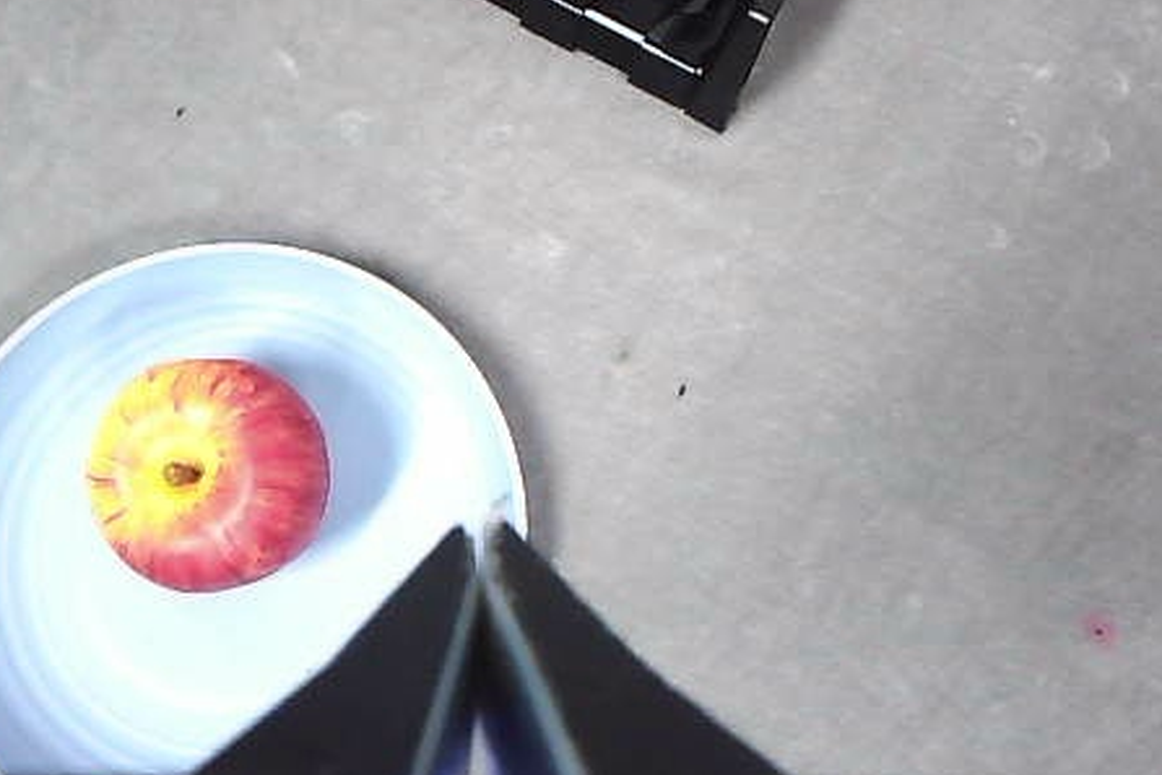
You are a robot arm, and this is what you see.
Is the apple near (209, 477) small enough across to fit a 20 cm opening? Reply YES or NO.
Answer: YES
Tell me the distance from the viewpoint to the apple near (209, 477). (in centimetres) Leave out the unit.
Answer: 35.3
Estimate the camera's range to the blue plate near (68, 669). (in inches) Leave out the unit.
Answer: 15.4
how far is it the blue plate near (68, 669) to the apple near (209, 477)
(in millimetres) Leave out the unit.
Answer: 95
